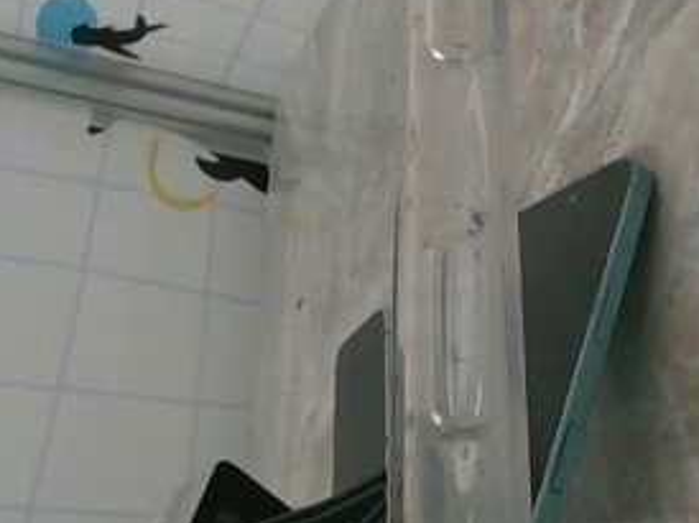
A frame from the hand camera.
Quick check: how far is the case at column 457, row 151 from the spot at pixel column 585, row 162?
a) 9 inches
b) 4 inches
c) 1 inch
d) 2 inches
a
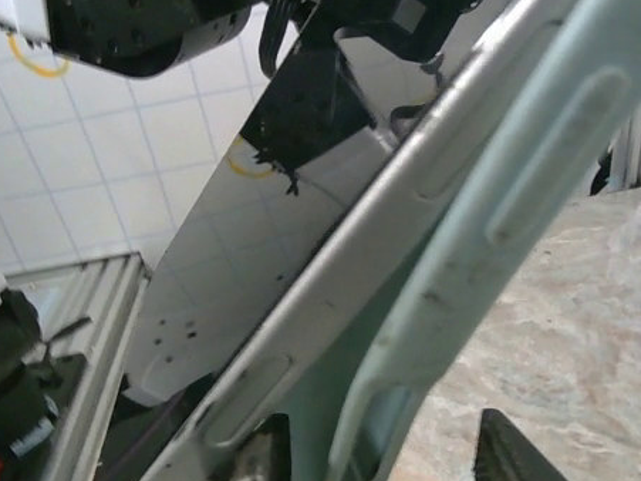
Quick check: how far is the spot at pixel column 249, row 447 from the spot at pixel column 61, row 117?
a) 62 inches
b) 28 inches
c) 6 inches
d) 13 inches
b
